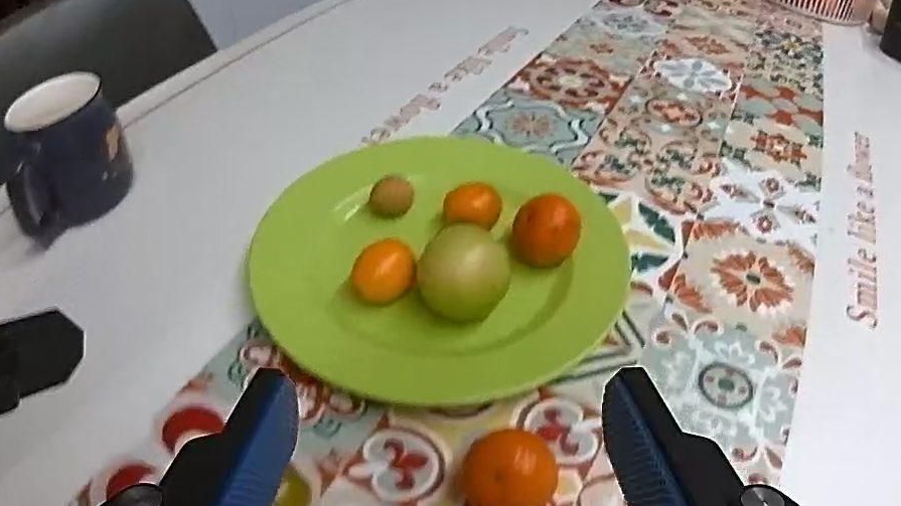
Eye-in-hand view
Q: Claim one: the dark blue mug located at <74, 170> is bigger than the lime-green plate located at <399, 352>. Claim two: the lime-green plate located at <399, 352> is bigger than the dark blue mug. Which claim is true, claim one or claim two?
A: Claim two
Q: If you need the shorter item, which of the lime-green plate located at <399, 352> or the dark blue mug should you not choose?
A: The lime-green plate
Q: Would cropping away the left half of the photo leave the dark blue mug in it?
A: No
